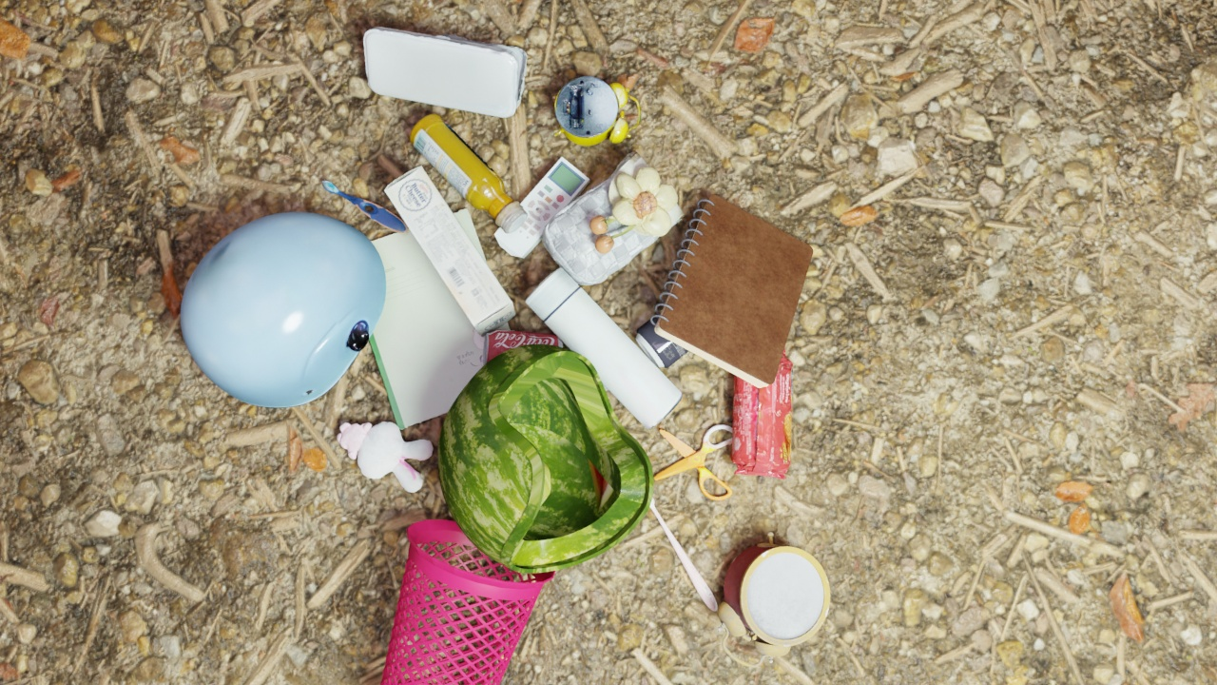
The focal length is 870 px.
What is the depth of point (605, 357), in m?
1.078
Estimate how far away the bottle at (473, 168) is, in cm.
114.0
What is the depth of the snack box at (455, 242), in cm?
110.5
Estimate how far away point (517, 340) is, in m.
1.094
